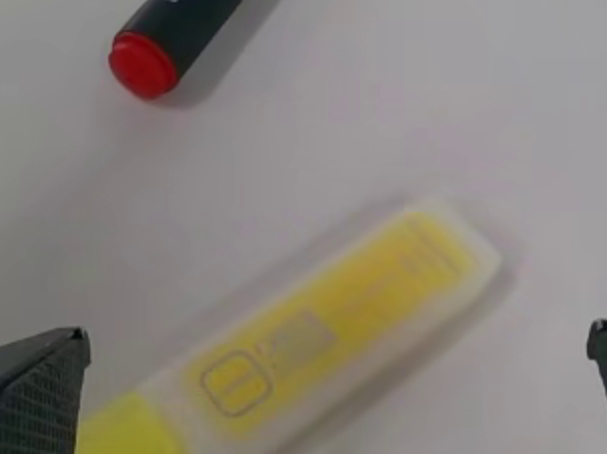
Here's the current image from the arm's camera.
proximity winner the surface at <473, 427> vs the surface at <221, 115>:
surface at <473, 427>
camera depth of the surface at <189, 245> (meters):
0.177
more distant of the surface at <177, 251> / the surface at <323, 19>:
surface at <323, 19>
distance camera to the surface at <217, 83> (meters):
0.204
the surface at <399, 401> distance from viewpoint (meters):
0.155
